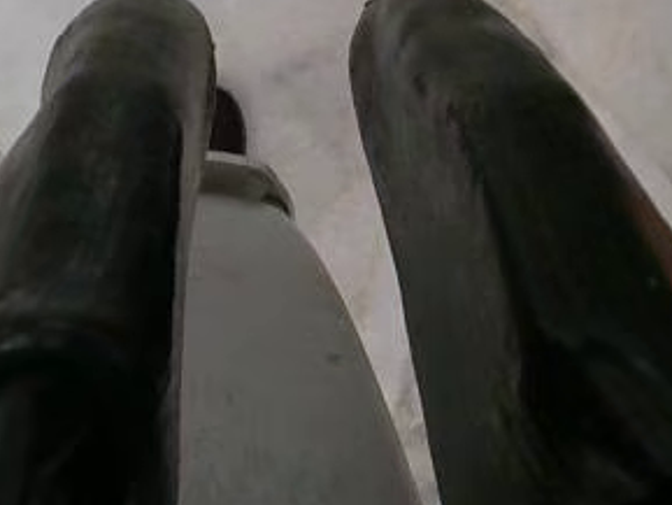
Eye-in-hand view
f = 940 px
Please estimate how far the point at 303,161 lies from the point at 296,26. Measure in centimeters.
About 9.3 centimeters, straight-line.
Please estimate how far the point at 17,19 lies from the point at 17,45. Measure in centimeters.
About 1.7 centimeters, straight-line.
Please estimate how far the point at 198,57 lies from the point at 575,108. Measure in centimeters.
About 3.5 centimeters, straight-line.
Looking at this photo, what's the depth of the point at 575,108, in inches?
Close to 3.0 inches.
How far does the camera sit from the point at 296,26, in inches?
Approximately 24.5 inches.
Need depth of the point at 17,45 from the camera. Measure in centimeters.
It's 59.1 centimeters away.
